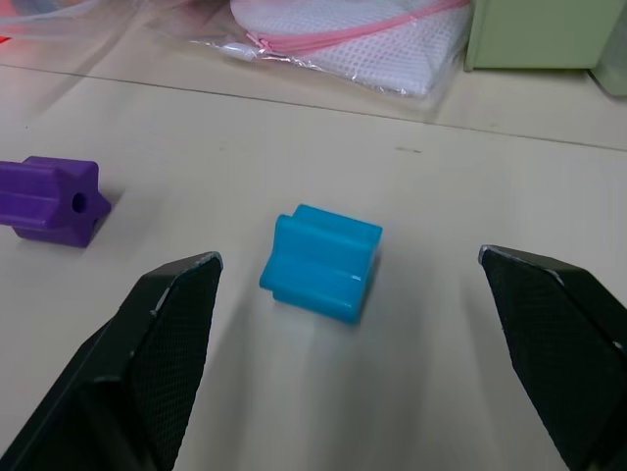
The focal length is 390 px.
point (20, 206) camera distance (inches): 5.3
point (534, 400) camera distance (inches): 3.1
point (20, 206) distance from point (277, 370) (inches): 4.3
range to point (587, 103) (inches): 7.8
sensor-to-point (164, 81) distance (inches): 9.2
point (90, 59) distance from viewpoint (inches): 10.1
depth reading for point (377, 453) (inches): 3.9
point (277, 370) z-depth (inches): 4.5
